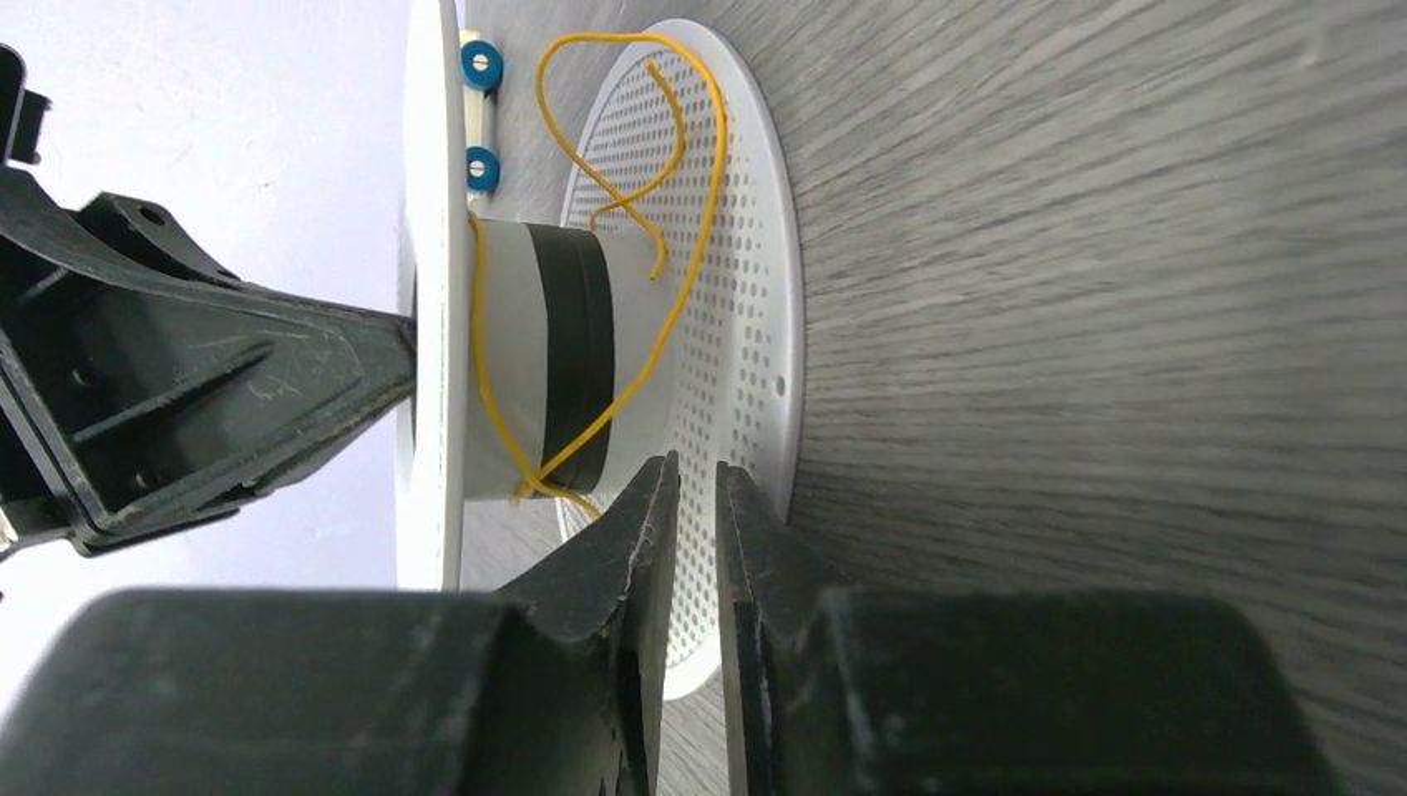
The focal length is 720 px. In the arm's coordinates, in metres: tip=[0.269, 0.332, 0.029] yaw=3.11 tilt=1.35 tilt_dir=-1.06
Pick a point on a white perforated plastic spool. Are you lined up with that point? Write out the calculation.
White perforated plastic spool: at (735, 413)
Where the gripper would land, going straight down: (692, 481)
Error right in the image ≈ -0.004 m
Error up in the image ≈ 0.015 m
Image right, in the arm's axes = (cos(yaw), sin(yaw)) = (cos(3.11), sin(3.11)) = (-1.000, 0.032)
Image up, in the arm's axes = (-sin(yaw), cos(yaw)) = (-0.032, -1.000)
Move = error right · image right + error up · image up = -0.004 · (-1.000, 0.032) + 0.015 · (-0.032, -1.000) = (0.004, -0.015) m
Goal = tip + move = (0.269, 0.332) + (0.004, -0.015) = (0.273, 0.317) m
Distance to move = √(0.004² + (-0.015)²) = 0.016 m
Lined up (within 0.02 m)? 0.016 < 0.02, so yes
